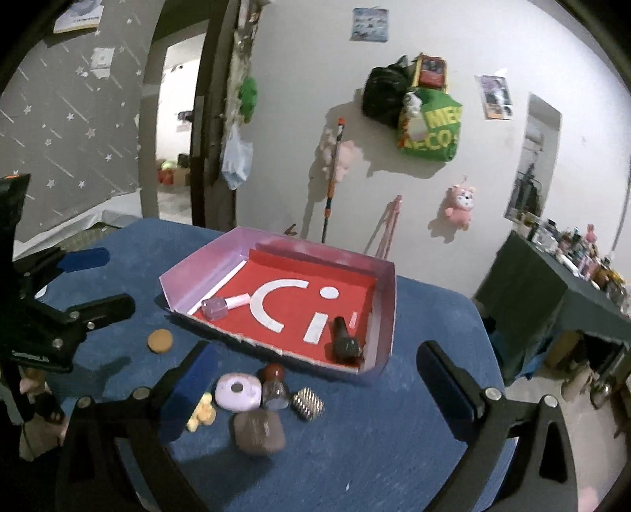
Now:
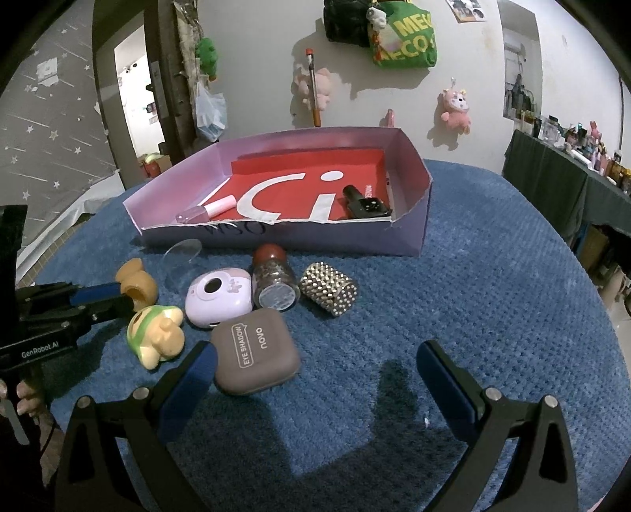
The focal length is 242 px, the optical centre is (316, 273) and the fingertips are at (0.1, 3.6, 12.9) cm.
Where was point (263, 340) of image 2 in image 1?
[267, 431]
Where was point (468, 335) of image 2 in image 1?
[385, 447]
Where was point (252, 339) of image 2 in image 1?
[260, 428]
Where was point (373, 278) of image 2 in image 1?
[337, 399]
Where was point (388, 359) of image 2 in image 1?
[333, 451]
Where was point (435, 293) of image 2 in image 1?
[373, 417]
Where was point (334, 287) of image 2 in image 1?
[312, 407]
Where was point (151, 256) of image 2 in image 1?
[177, 329]
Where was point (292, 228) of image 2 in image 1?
[293, 359]
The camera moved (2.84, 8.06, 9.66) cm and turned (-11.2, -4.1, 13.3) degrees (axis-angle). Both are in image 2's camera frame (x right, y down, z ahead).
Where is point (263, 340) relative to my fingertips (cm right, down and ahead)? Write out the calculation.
Match in image 1: (267, 431)
Lens distortion: significant, but it mostly cancels in the depth
Without the rotation = (267, 431) rotated by (11.2, 4.1, -13.3) degrees = (317, 374)
Parallax in x = 317 - 263 = 54 px
Pixels from centre = 317 - 316 = 1 px
Depth = (focal length × move right - pixels from centre × move ahead) / parallax = (242 × 2.84 - 1 × 9.66) / 54 = (687.28 - 9.66) / 54 = 677.62 / 54 = 12.5 cm
Right of the camera ≈ -2.9 cm
Down from the camera ≈ 3.6 cm
Offset = (right, down, depth) - fingertips = (-2.9, 3.6, 12.5) - (0.1, 3.6, 12.9) = (-3.0, 0.0, -0.4) cm
If I closed now, would that point be between the fingertips? maybe
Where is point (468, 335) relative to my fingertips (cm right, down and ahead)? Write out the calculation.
Match in image 1: (385, 447)
Lens distortion: too large to triangulate
Depth by eye ≈ 12.9 cm
Right of the camera ≈ 9.7 cm
Down from the camera ≈ 4.0 cm
Offset = (right, down, depth) - fingertips = (9.7, 4.0, 12.9) - (0.1, 3.6, 12.9) = (9.6, 0.4, 0.0) cm
If I closed now, would that point be between the fingertips? no
